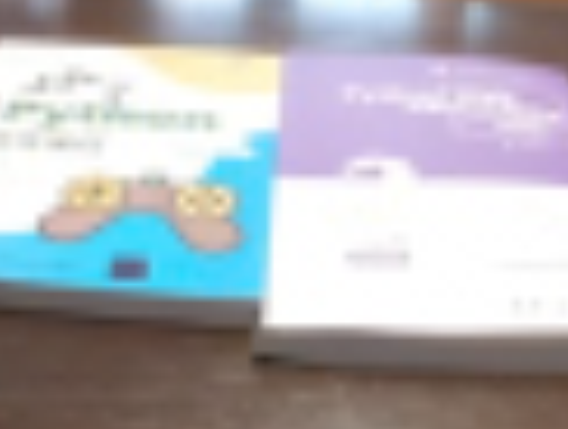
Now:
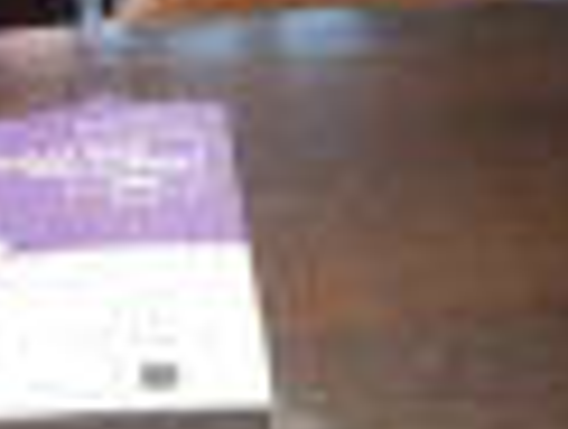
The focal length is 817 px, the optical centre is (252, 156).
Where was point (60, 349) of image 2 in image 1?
[514, 272]
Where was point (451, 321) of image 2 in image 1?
out of view
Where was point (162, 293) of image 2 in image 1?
out of view
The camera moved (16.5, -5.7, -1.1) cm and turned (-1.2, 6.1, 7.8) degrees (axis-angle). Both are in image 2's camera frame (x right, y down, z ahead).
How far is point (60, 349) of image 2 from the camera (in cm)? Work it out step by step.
Same point in image 1: (514, 272)
Lens distortion: too large to triangulate
Depth ~ 35.0 cm
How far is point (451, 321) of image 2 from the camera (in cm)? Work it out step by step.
Same point in image 1: out of view, so can't triangulate
Depth ~ 38.4 cm
